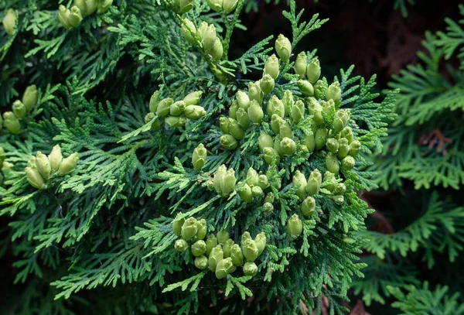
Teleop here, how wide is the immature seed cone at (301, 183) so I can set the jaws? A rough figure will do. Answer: 5 millimetres
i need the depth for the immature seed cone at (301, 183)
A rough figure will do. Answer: 302 millimetres
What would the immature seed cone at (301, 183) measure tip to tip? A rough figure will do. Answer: 11 millimetres
